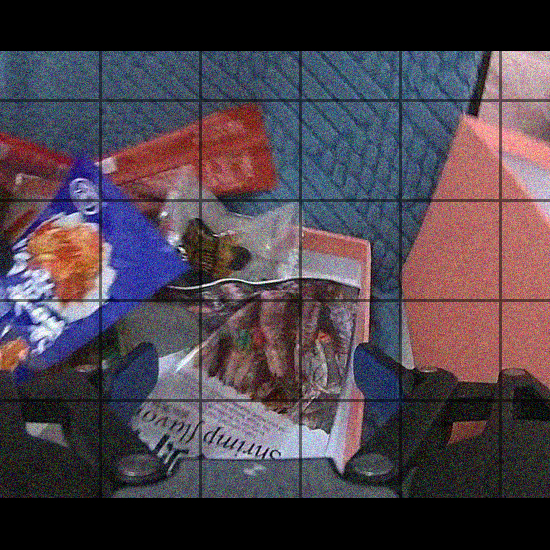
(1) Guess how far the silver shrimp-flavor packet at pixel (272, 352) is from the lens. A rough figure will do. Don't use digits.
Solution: twenty centimetres
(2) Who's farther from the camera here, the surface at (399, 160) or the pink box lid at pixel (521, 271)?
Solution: the surface at (399, 160)
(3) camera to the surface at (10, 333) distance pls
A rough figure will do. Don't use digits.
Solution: seventeen centimetres
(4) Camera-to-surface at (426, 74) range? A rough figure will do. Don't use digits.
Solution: twenty centimetres
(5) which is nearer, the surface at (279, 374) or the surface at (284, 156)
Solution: the surface at (279, 374)
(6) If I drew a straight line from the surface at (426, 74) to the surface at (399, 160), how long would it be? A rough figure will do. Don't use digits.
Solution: six centimetres
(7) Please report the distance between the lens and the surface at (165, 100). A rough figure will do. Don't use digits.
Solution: twenty-five centimetres
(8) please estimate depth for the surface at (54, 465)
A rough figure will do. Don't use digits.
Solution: five centimetres
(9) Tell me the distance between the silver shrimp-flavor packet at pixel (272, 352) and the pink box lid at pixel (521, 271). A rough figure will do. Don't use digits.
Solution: twelve centimetres
